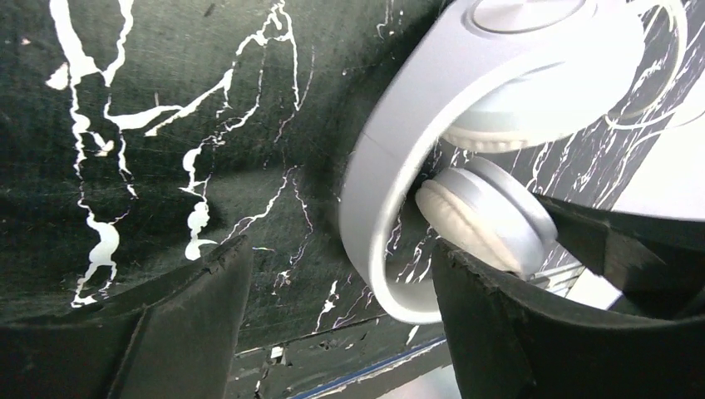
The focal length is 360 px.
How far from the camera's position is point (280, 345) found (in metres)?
0.23

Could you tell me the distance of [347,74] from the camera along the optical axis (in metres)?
0.16

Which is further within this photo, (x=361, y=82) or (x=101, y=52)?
(x=361, y=82)

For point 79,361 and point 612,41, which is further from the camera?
point 612,41

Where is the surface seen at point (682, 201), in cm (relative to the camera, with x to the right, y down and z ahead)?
(54.5, -0.2, 57.4)

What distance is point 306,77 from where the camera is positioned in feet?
0.48

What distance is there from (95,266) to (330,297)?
0.445 feet

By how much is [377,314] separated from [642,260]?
0.572 ft

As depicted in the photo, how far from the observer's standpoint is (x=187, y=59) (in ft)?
0.39

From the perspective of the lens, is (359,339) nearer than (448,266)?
No

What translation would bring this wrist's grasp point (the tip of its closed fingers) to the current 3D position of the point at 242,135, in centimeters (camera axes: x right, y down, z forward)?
(-3.9, -4.5, -0.7)

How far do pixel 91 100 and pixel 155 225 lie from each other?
5.1 centimetres

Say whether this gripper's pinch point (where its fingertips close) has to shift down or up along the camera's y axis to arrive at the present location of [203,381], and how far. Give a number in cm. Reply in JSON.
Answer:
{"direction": "down", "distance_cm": 3.2}

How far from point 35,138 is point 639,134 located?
632 millimetres

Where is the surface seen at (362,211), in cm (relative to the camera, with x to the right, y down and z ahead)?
(0.7, 0.4, 15.8)

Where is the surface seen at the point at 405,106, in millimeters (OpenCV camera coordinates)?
(23, -37, 139)

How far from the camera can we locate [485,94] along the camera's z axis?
12.8 centimetres

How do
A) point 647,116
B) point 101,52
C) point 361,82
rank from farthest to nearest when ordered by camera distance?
point 647,116 → point 361,82 → point 101,52

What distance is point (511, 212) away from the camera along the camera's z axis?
17.8 cm

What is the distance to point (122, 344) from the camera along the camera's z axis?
2.51 inches

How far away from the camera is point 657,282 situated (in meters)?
0.17

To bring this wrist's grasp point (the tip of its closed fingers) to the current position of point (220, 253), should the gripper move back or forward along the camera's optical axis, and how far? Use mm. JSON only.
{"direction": "back", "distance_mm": 28}

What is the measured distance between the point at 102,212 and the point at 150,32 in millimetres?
63

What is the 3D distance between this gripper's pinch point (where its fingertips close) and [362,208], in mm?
20

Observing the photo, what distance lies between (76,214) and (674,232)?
237 millimetres

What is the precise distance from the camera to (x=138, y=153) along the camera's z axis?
4.82 inches

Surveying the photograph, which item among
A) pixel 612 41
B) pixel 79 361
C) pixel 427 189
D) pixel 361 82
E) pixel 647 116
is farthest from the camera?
pixel 647 116
